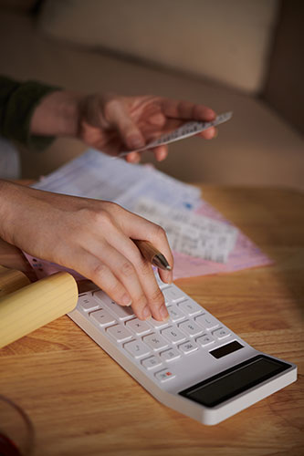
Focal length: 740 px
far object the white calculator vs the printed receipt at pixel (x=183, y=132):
The printed receipt
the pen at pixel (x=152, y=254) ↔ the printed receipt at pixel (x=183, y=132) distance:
19.8 centimeters
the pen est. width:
1.0 centimeters
